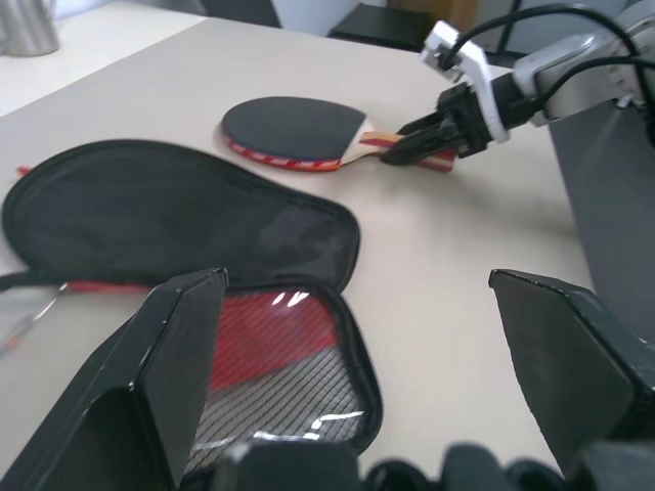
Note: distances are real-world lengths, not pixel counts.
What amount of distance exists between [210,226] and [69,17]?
0.640 metres

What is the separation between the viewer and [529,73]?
0.326m

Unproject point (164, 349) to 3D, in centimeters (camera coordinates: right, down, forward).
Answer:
(-2.6, 1.6, 6.5)

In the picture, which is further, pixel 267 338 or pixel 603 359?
pixel 267 338

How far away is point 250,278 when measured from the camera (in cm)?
27.5

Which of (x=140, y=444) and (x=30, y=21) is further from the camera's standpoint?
(x=30, y=21)

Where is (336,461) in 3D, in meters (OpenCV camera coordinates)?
(0.001, 0.026, 0.049)

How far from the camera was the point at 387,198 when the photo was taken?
0.369 meters

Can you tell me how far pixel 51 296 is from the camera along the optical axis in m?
0.256

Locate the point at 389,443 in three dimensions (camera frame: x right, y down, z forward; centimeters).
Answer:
(3.3, 10.4, 21.2)

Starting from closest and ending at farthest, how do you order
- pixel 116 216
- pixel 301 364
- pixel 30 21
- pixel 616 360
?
1. pixel 616 360
2. pixel 301 364
3. pixel 116 216
4. pixel 30 21

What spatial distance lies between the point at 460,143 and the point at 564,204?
4.67 inches

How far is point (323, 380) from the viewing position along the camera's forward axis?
0.741 ft

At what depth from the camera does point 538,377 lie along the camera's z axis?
0.265 feet

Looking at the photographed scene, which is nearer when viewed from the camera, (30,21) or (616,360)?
(616,360)

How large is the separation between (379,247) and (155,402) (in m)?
0.269

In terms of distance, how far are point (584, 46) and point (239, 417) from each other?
351mm

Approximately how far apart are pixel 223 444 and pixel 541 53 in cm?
36.8

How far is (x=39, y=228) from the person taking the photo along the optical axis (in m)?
0.285

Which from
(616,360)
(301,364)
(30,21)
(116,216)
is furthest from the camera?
(30,21)

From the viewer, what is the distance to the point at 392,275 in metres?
0.299

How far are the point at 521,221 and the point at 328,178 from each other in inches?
7.06

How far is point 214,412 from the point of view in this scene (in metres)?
0.204
